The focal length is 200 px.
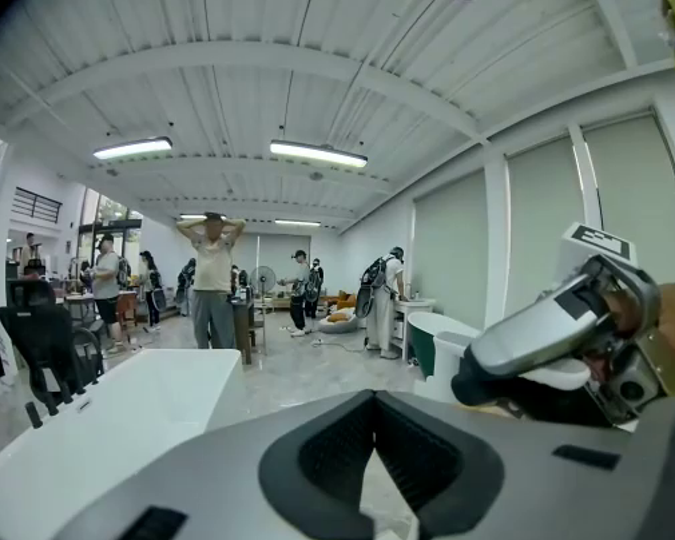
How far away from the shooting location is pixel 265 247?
5.273 m

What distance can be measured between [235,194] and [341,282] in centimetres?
371.8

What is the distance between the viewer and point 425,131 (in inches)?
83.31

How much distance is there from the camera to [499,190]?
5.637 feet

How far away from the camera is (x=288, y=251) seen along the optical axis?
17.629ft

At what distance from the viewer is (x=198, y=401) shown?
24.80 inches

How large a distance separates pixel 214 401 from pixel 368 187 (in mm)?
3587

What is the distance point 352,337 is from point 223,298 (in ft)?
7.563

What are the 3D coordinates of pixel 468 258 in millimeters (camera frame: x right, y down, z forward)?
(1690, -182, 2299)

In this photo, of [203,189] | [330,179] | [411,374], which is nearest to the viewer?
[411,374]

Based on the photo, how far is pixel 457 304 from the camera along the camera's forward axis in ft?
7.921

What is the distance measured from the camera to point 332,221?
5329 millimetres

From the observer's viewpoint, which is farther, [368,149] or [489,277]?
[368,149]

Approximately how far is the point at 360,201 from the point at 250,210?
257.0cm

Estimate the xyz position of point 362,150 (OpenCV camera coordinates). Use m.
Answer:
(0.324, -1.733, 2.714)

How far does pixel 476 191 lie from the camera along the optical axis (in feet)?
7.110

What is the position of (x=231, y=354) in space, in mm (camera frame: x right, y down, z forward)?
(-681, 518, 1158)

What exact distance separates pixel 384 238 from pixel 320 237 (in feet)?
6.190

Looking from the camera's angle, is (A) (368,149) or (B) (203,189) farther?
(B) (203,189)

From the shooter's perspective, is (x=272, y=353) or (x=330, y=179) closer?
(x=272, y=353)

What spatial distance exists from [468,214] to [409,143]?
1234 mm

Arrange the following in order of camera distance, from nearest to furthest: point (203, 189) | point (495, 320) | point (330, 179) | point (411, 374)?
point (495, 320), point (411, 374), point (330, 179), point (203, 189)

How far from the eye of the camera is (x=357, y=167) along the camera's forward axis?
3.203 meters
